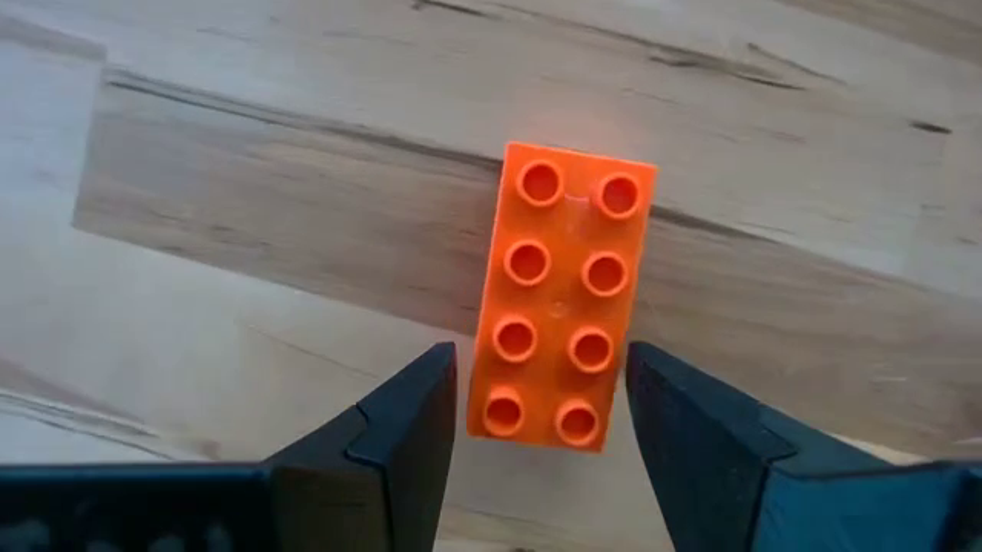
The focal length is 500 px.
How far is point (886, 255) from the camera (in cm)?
12.8
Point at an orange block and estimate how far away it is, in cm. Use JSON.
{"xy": [560, 292], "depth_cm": 10.2}
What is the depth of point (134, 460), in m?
0.126
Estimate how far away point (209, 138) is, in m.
0.118
